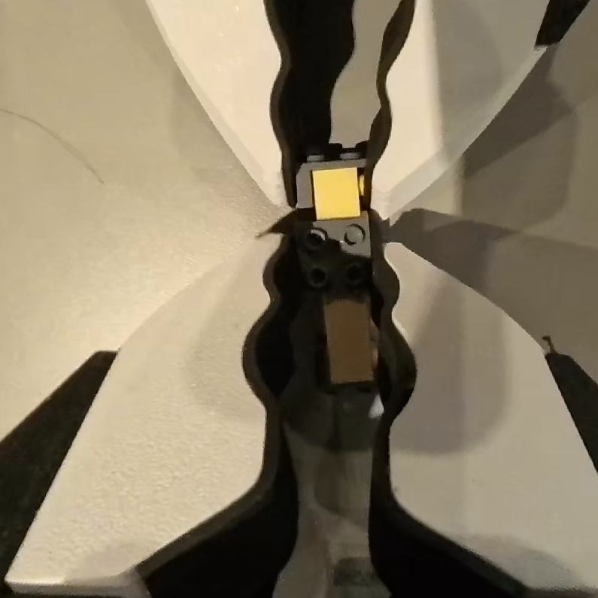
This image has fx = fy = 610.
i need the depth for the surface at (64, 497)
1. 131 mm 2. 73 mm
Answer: 2
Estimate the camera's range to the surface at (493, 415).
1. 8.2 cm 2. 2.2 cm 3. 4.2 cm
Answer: 1
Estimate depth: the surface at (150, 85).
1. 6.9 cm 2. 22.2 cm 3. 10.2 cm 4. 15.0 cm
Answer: 4
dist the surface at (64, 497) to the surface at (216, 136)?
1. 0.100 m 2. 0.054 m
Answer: 1
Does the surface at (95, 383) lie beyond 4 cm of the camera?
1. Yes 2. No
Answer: 1
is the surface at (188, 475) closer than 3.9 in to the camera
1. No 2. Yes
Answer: 2
